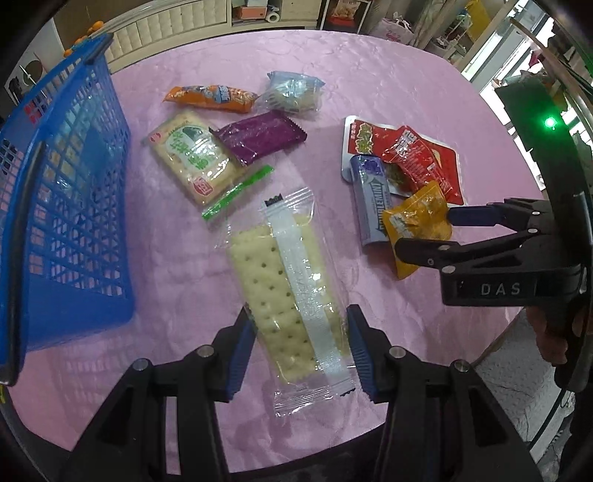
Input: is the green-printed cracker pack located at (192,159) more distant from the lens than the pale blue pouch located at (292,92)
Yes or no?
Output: No
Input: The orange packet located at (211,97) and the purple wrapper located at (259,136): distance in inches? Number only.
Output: 3.1
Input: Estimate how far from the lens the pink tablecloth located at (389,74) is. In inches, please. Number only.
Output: 10.4
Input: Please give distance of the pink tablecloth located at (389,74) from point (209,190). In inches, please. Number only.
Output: 13.1
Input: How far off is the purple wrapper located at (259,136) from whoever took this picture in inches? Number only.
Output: 7.0
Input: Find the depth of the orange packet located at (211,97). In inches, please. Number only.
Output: 7.0
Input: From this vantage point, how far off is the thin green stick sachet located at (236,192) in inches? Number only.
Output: 6.5
